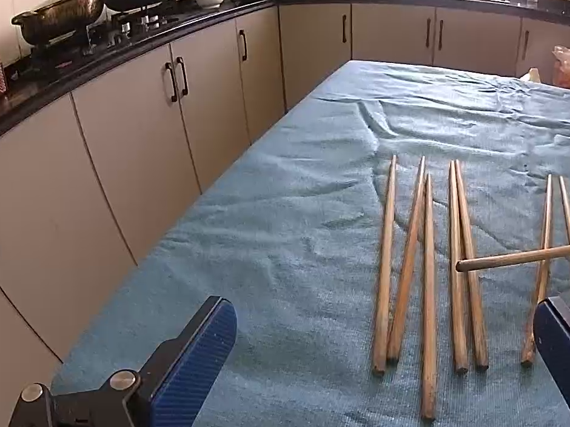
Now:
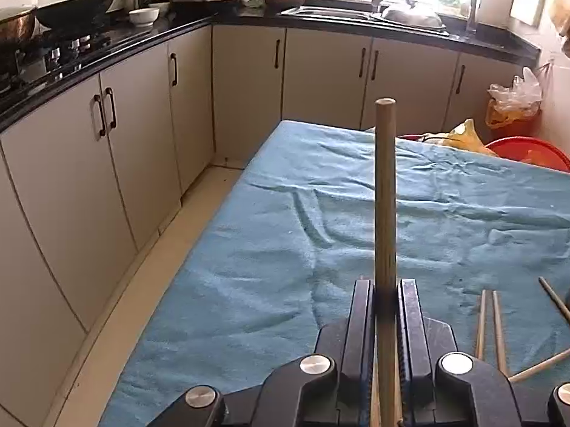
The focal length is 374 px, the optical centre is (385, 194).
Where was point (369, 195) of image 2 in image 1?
[433, 105]
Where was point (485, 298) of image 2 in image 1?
[551, 181]
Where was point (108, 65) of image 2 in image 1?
[178, 36]
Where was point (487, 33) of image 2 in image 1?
[549, 3]
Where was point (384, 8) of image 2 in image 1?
out of view
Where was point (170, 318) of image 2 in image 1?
[225, 188]
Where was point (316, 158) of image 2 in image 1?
[381, 82]
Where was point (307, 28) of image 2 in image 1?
[372, 2]
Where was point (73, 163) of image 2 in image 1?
[145, 124]
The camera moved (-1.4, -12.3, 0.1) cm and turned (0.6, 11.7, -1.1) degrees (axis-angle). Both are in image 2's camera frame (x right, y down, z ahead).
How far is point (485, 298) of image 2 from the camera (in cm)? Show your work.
Same point in image 1: (551, 181)
Lens distortion: too large to triangulate
Estimated depth ≈ 39.5 cm
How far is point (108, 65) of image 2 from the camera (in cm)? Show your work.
Same point in image 1: (178, 36)
Lens distortion: too large to triangulate
Estimated depth ≈ 80.5 cm
